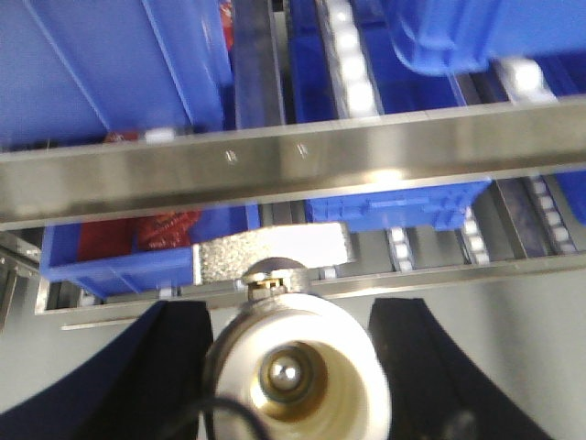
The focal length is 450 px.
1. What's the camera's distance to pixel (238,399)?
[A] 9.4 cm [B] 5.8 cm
[A]
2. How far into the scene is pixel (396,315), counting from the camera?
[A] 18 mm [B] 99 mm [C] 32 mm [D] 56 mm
[B]
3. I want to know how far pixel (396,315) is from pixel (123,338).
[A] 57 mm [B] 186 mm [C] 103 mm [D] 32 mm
[A]
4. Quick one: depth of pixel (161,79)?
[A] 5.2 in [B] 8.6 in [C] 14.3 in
[C]
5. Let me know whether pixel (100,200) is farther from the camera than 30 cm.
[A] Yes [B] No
[A]
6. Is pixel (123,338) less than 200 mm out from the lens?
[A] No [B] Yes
[B]
